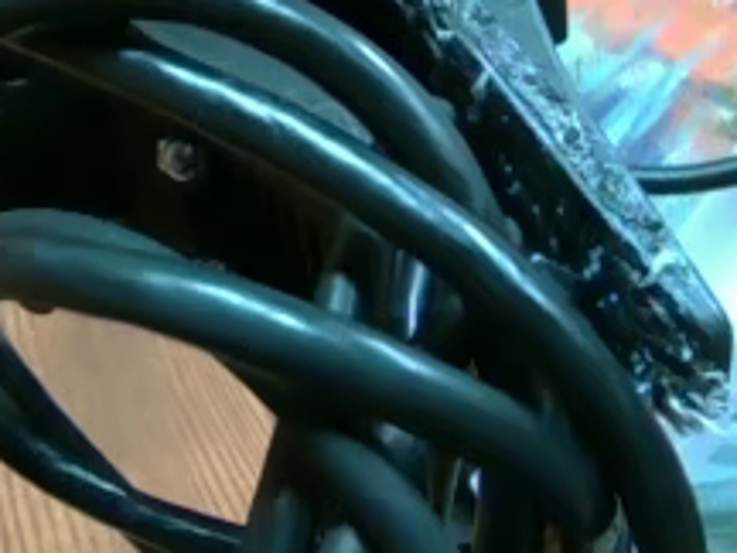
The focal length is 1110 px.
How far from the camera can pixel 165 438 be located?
716mm

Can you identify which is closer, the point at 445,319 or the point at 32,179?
the point at 445,319

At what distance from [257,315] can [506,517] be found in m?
0.033

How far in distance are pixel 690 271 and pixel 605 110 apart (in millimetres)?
1031

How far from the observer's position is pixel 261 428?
735 millimetres

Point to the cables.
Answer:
(366, 476)

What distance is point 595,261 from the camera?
0.406ft

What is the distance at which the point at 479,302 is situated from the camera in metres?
0.105

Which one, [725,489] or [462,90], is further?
[725,489]

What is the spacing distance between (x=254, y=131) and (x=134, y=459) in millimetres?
621

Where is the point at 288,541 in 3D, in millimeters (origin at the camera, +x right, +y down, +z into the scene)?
(-7, 23, 98)

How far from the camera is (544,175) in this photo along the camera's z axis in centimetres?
12.7

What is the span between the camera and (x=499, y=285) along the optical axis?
104 millimetres

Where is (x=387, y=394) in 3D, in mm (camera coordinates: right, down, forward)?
(1, 10, 94)

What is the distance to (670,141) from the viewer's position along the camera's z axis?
117.1 cm

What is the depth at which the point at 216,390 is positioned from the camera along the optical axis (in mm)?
761

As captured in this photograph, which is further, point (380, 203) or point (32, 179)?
point (32, 179)
